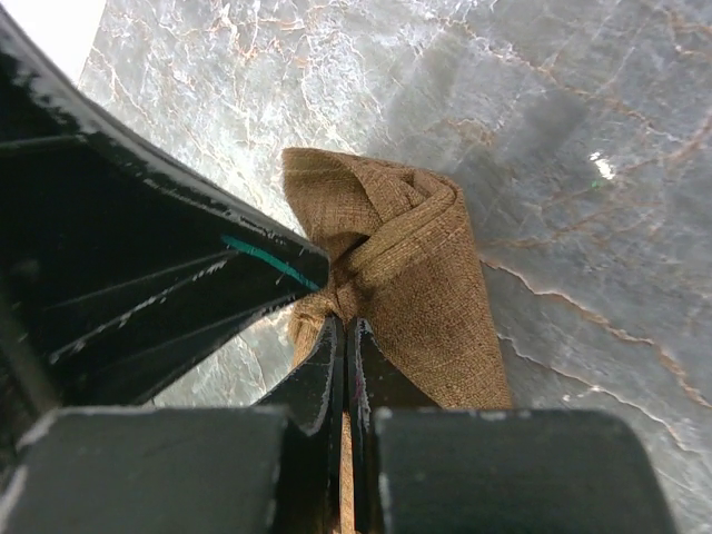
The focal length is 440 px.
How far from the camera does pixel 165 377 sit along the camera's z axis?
10.7cm

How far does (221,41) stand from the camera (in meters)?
0.232

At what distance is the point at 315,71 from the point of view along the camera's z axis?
192mm

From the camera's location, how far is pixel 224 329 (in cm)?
11.9

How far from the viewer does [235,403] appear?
25.3 cm

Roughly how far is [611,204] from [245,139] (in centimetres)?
17.3

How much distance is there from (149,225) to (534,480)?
0.283 feet

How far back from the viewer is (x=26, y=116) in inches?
2.57

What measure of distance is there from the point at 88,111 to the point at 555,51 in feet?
0.419

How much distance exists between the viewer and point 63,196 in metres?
0.077

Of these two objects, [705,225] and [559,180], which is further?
[559,180]

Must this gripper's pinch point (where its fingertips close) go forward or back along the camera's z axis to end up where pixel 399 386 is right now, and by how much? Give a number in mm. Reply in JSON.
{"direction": "back", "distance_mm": 60}

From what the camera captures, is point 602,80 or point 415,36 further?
point 415,36

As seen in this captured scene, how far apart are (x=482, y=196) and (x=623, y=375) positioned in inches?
2.77

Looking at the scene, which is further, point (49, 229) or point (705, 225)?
point (705, 225)

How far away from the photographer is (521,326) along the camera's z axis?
145 mm

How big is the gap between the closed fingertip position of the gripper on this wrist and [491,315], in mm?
50

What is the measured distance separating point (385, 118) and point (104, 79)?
0.265m

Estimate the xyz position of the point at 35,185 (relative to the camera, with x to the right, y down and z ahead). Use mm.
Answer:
(-54, -14, 73)

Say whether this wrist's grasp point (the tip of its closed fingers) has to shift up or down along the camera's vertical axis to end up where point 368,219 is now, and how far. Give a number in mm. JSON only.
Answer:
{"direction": "up", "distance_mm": 36}

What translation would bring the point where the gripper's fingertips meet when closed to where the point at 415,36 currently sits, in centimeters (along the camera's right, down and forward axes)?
(2.5, -10.7, 1.1)

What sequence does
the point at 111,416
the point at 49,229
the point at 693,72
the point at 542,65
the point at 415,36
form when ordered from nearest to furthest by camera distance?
the point at 111,416
the point at 49,229
the point at 693,72
the point at 542,65
the point at 415,36

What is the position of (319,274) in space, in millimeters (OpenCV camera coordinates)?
(-11, 2, 135)

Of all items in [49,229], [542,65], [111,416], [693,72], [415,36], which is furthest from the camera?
[415,36]

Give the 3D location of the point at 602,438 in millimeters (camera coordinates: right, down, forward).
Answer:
(19, 13, 32)

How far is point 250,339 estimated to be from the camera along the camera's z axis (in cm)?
23.8

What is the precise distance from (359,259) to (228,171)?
13.1 cm
